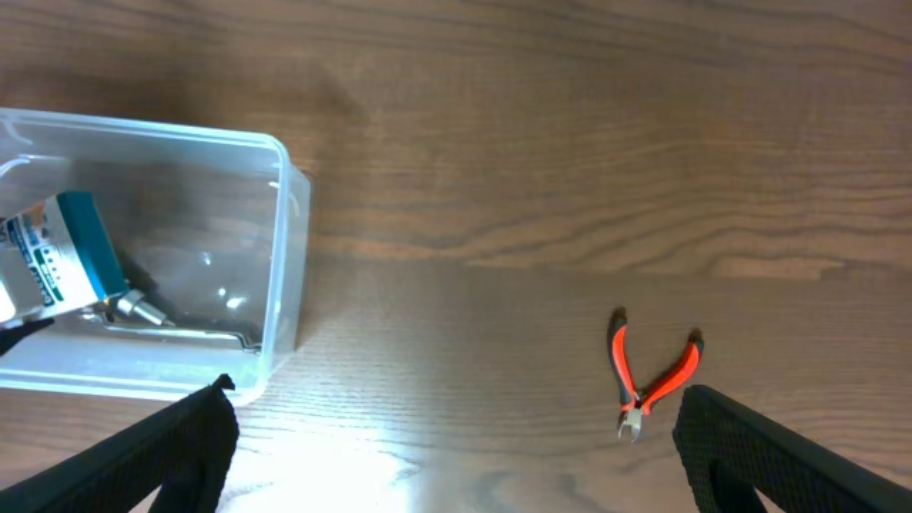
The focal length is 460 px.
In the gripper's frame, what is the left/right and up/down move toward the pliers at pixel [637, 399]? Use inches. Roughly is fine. The gripper should go 6in right and 8in down.
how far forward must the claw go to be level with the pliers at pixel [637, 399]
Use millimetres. 245mm in the pointing direction.
